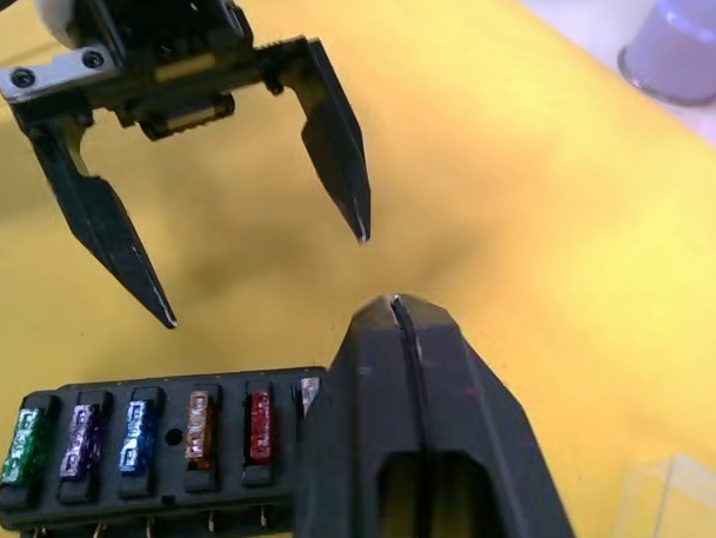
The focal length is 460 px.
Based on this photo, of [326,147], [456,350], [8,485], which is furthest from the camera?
[326,147]

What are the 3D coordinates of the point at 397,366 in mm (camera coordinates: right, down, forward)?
(6, 14, 67)

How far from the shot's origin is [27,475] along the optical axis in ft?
0.407

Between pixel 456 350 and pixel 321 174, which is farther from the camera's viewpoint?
pixel 321 174

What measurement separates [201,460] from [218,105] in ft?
0.407

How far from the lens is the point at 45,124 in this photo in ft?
0.433

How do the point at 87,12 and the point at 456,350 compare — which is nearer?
the point at 456,350

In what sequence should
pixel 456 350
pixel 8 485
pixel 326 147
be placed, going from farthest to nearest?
pixel 326 147 → pixel 8 485 → pixel 456 350

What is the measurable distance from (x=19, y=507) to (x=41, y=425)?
21mm

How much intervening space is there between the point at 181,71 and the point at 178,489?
4.85 inches

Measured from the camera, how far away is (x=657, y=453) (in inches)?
6.76

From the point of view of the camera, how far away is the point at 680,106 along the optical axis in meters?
0.310

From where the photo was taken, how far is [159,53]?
13.3 cm

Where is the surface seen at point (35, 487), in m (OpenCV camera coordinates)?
(-0.090, 0.061, 0.126)

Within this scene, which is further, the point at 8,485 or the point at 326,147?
the point at 326,147

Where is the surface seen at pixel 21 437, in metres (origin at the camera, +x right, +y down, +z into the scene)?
(-0.096, 0.048, 0.128)

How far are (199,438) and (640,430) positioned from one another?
0.531 feet

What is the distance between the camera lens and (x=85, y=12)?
131 mm

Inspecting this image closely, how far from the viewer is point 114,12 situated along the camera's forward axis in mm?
127

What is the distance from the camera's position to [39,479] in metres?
0.127

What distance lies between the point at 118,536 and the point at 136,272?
7.8cm

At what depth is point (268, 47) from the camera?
0.158 metres

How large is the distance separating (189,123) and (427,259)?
0.113 meters
